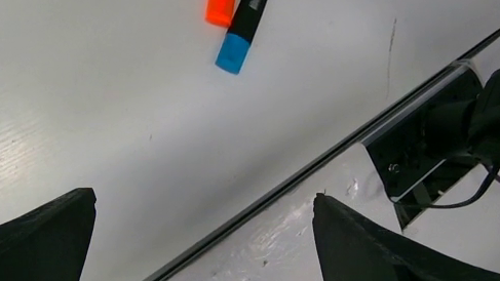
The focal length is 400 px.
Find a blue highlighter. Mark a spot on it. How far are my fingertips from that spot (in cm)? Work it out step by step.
Where the fingertips would meet: at (201, 200), depth ≈ 14.9 cm
Blue highlighter: at (236, 43), depth ≈ 39.1 cm
Ahead = object depth - fingertip depth = 39.1 - 14.9 = 24.2 cm
Right of the fingertips ≈ 2.4 cm
Down from the fingertips ≈ -12.5 cm
Distance = sqrt(ahead^2 + right^2 + down^2) = sqrt(24.2^2 + 2.4^2 + (-12.5)^2) = 27.3 cm
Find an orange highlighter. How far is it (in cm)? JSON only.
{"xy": [221, 7], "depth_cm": 38.7}
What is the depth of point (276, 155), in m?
0.420
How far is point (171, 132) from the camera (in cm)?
38.2
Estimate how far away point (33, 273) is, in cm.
10.1
